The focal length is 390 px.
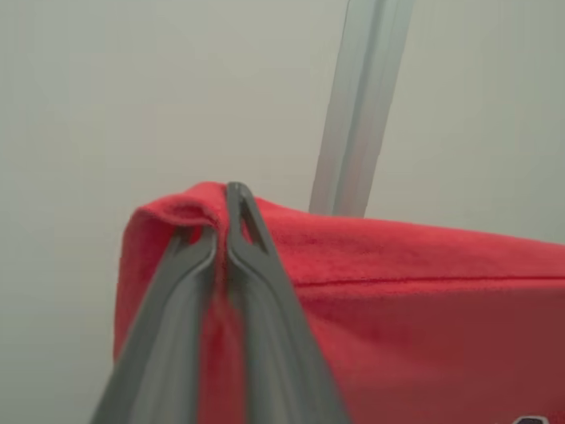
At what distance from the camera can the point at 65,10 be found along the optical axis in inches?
10.16

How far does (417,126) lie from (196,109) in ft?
0.736

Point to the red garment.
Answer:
[455,299]

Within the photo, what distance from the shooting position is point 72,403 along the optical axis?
0.391m

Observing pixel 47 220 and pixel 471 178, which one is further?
pixel 471 178

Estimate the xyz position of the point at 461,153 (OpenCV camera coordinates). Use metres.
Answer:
(0.184, -0.063, 0.438)

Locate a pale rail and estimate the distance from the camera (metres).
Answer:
[364, 58], 0.360 metres

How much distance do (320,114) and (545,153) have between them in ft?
0.906

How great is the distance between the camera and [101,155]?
30.7cm

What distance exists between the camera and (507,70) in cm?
41.9

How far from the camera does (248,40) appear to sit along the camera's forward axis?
0.318 meters

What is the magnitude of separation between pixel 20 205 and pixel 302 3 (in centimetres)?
30.1

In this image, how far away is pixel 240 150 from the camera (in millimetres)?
352

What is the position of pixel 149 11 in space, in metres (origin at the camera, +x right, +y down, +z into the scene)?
(-0.103, -0.160, 0.282)

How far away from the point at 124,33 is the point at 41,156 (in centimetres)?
12.4

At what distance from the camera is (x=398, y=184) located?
0.428m

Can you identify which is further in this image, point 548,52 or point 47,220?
point 548,52

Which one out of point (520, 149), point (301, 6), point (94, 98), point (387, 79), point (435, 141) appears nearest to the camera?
point (94, 98)

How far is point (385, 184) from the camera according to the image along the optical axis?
16.67 inches
